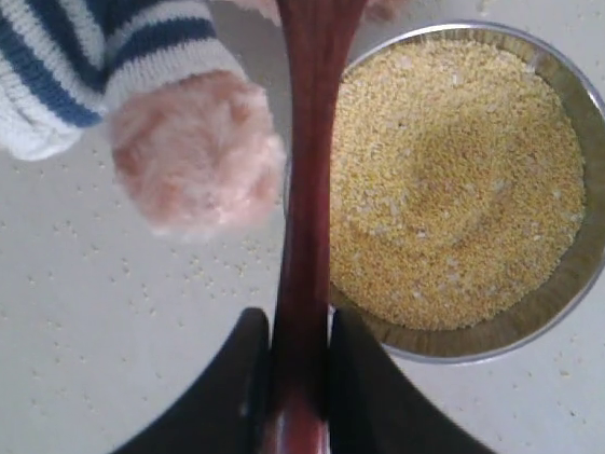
[INFO] more distant of the surface at x=429, y=69 / the surface at x=143, y=11: The surface at x=429, y=69.
[INFO] more distant of the surface at x=592, y=312 / the surface at x=539, y=118: The surface at x=592, y=312.
[INFO] more distant of the surface at x=54, y=356 / the surface at x=140, y=55: The surface at x=54, y=356.
[INFO] the surface at x=68, y=135 depth value: 17.6 centimeters.
[INFO] distance from the surface at x=539, y=118 to the surface at x=140, y=55: 16.1 centimeters.
